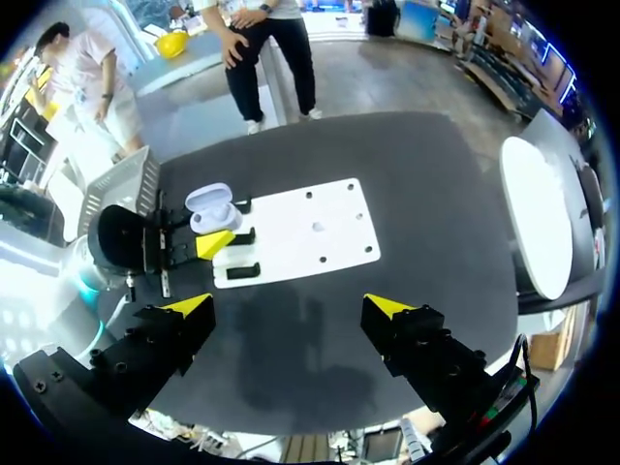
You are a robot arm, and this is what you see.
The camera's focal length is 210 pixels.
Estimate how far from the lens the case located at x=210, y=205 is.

0.189 metres

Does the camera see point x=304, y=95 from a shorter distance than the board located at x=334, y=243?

No

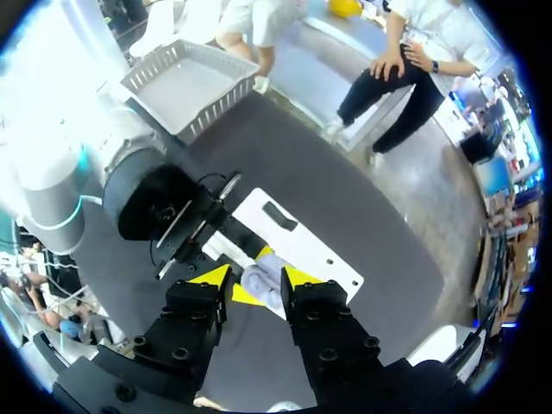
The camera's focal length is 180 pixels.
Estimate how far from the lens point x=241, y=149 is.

0.354 metres

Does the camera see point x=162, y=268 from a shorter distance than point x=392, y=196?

Yes

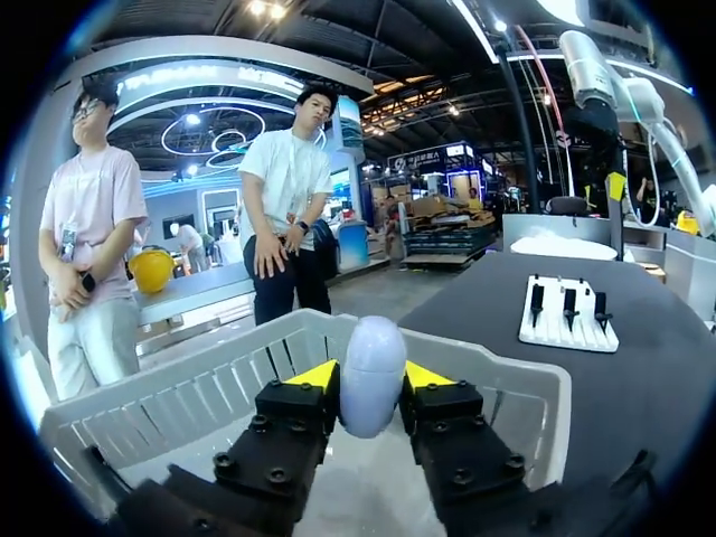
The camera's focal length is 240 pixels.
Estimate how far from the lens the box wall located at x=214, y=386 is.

0.151 metres

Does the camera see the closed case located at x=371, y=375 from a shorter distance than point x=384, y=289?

Yes

